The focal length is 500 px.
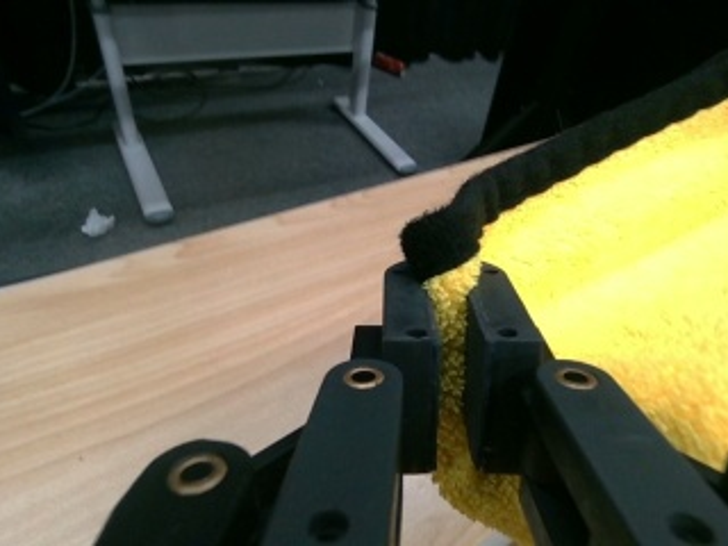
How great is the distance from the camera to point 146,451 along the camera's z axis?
0.792 ft

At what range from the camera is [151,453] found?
0.791ft

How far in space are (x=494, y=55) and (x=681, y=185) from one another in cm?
255.3

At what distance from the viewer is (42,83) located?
157.1cm

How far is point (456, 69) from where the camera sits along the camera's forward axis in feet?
7.410

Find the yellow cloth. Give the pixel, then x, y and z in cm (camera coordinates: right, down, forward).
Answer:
[647, 283], at (7.3, 0.3, 12.3)

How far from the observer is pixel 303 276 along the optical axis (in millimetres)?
334

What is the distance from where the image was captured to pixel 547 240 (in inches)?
4.79

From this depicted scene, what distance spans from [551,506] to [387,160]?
5.197 ft

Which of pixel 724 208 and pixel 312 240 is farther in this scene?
pixel 312 240

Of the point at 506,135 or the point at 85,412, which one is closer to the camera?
the point at 85,412

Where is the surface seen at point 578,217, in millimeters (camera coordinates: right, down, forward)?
(55, -14, 123)

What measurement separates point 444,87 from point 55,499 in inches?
83.87

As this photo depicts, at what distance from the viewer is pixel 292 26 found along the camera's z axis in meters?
1.495

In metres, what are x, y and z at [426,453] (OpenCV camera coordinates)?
(0.010, 0.030, 0.081)

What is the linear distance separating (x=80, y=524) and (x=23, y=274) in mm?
1096

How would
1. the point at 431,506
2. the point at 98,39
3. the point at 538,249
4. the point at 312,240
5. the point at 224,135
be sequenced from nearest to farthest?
the point at 538,249, the point at 431,506, the point at 312,240, the point at 98,39, the point at 224,135

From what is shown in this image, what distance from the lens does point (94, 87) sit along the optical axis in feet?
5.313
